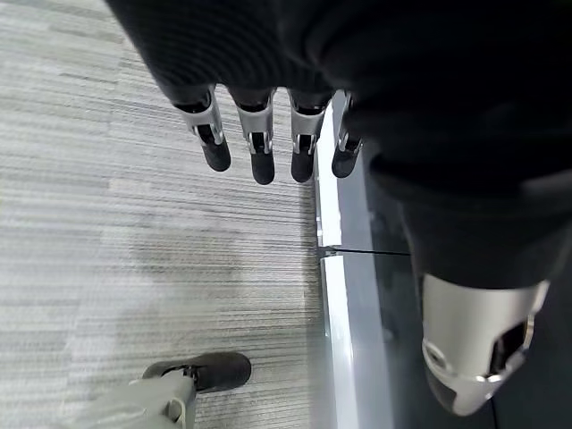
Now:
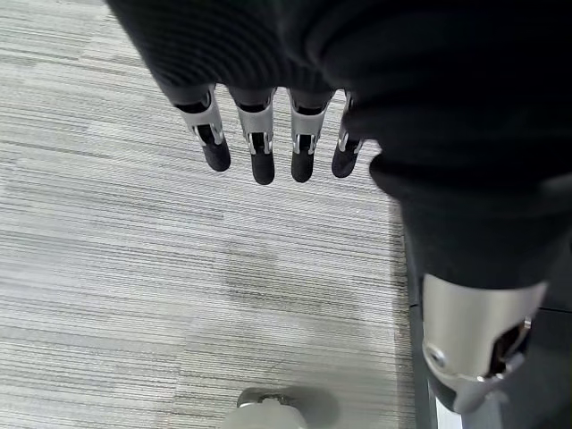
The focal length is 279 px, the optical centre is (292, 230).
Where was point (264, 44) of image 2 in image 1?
on the gripper
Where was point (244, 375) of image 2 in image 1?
[149, 352]
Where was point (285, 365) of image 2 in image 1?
[197, 334]
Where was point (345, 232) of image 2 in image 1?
[255, 196]
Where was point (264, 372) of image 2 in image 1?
[171, 345]
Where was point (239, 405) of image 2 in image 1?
[146, 381]
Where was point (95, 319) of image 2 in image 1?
out of view
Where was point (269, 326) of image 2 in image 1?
[176, 299]
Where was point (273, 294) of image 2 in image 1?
[178, 266]
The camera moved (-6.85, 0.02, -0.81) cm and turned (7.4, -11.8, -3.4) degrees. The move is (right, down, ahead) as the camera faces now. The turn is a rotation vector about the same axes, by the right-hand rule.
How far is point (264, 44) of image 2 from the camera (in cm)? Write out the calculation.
Same point in image 1: it moves with the camera, so can't triangulate
Depth by eye ~ 6.6 cm
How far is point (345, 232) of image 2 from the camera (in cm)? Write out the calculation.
Same point in image 1: (255, 196)
Lens distortion: small
With the camera's turn undone = (255, 196) rotated by (-7.4, 11.8, 3.4) degrees = (314, 232)
Parallax in x = 314 - 345 = -31 px
Pixels from centre = 314 - 292 = 22 px
Depth = (focal length * move right - pixels from centre * move ahead) / parallax = (279 * (-6.85) - 22 * (-0.81)) / (-31) = (-1911.15 - (-17.82)) / (-31) = -1893.33 / (-31) = 61.1 cm
